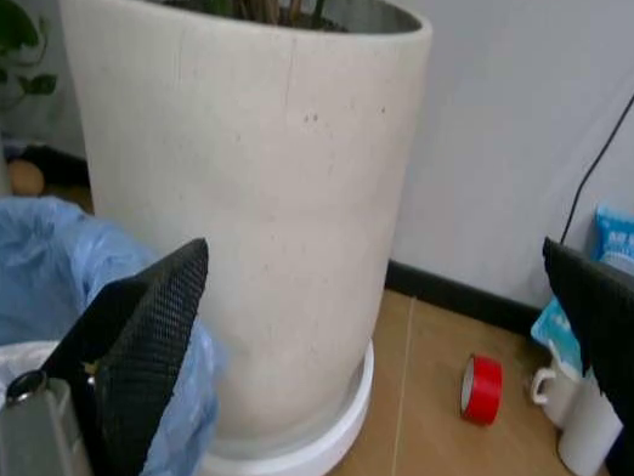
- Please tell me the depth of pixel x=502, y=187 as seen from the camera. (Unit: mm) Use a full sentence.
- Pixel x=502, y=187 is at a depth of 815 mm.
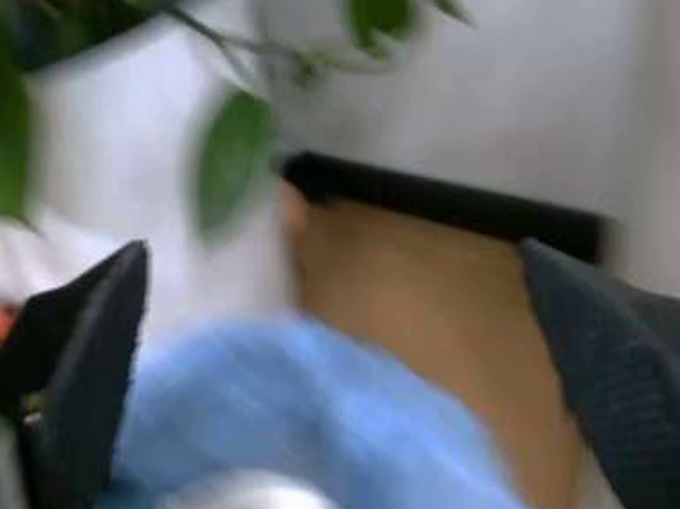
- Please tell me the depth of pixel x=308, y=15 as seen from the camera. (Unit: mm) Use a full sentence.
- Pixel x=308, y=15 is at a depth of 952 mm.
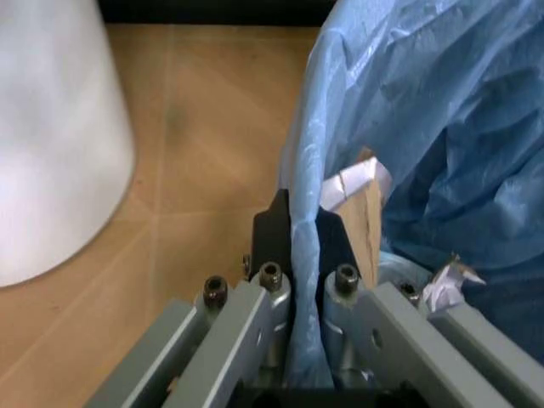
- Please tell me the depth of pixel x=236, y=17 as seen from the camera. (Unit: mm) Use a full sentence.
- Pixel x=236, y=17 is at a depth of 729 mm.
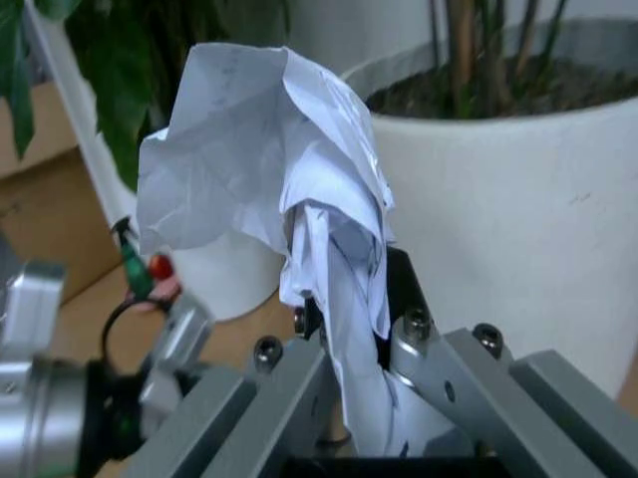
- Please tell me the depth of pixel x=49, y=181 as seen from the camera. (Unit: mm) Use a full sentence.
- Pixel x=49, y=181 is at a depth of 1121 mm.
